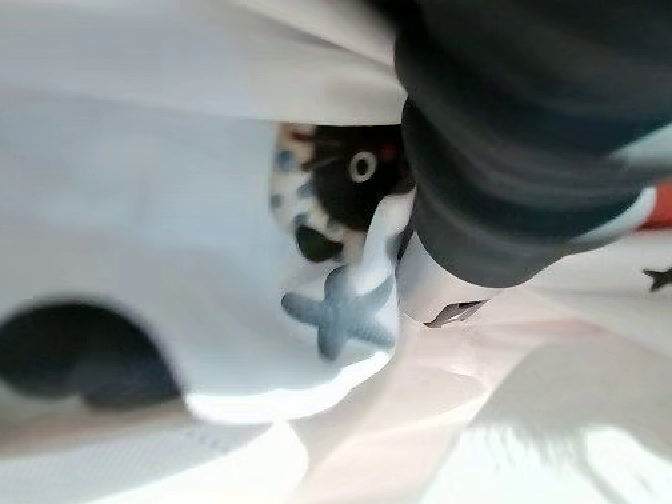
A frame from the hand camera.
Prompt: From the camera's point of view, how much farther is point x=582, y=190 than point x=635, y=20?
(A) 0.6 cm
(B) 1.3 cm
(C) 5.2 cm
(D) 2.6 cm
Response: (D)

Prompt: What's the depth to point x=544, y=162?
(A) 24.0 cm
(B) 7.3 cm
(C) 43.5 cm
(D) 13.2 cm
Response: (B)

Prompt: What is the distance between the camera and point x=434, y=104?
(A) 5.0 cm
(B) 7.8 cm
Response: (B)

Prompt: What margin of depth does point x=216, y=2 have over point x=648, y=130?
(A) 1.5 cm
(B) 2.6 cm
Response: (B)

Prompt: How far back from the lens is point x=452, y=12?
(A) 1.2 cm
(B) 3.7 cm
(C) 6.5 cm
(D) 2.1 cm
Response: (C)

